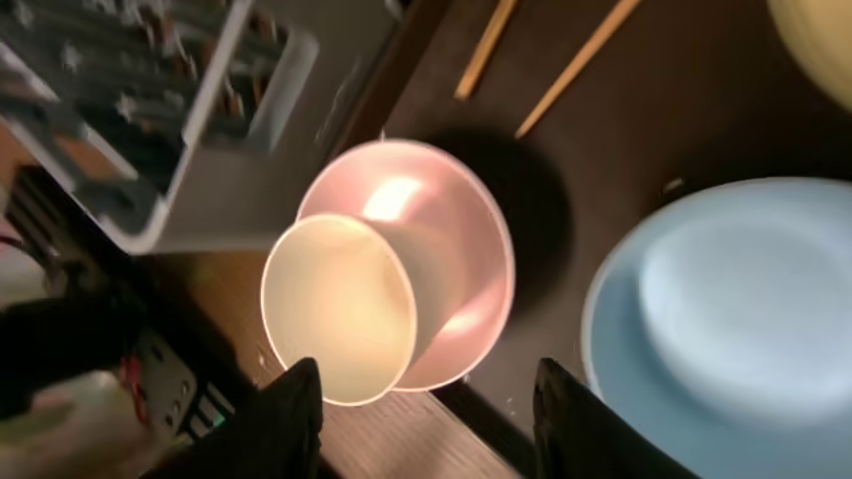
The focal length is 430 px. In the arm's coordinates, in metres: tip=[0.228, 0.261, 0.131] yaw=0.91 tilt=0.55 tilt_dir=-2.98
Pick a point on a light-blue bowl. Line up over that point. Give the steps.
Light-blue bowl: pixel (732, 319)
Going straight down, the gripper lands at: (514, 308)
Offset right in the picture ≈ 0.087 m
Offset up in the picture ≈ -0.006 m
Picture right, in the arm's axes = (cos(yaw), sin(yaw)) = (cos(0.91), sin(0.91)) = (0.614, 0.790)
Picture up, in the arm's axes = (-sin(yaw), cos(yaw)) = (-0.790, 0.614)
Move = offset right × picture right + offset up × picture up = 0.087 × (0.614, 0.790) + (-0.006) × (-0.790, 0.614) = (0.058, 0.065) m
Target = tip + move = (0.228, 0.261) + (0.058, 0.065) = (0.286, 0.326) m
Length of the move = √(0.058² + 0.065²) = 0.087 m
Lined up already (within 0.02 m)? 0.087 ≥ 0.02, so no
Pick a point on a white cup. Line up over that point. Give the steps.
White cup: pixel (338, 306)
Going straight down, the gripper lands at: (514, 308)
Offset right in the picture ≈ -0.072 m
Offset up in the picture ≈ -0.002 m
Picture right, in the arm's axes = (cos(yaw), sin(yaw)) = (cos(0.91), sin(0.91)) = (0.614, 0.790)
Picture up, in the arm's axes = (-sin(yaw), cos(yaw)) = (-0.790, 0.614)
Move = offset right × picture right + offset up × picture up = -0.072 × (0.614, 0.790) + (-0.002) × (-0.790, 0.614) = (-0.043, -0.058) m
Target = tip + move = (0.228, 0.261) + (-0.043, -0.058) = (0.185, 0.203) m
Length of the move = √((-0.043)² + (-0.058)²) = 0.072 m
Lined up already (within 0.02 m)? 0.072 ≥ 0.02, so no
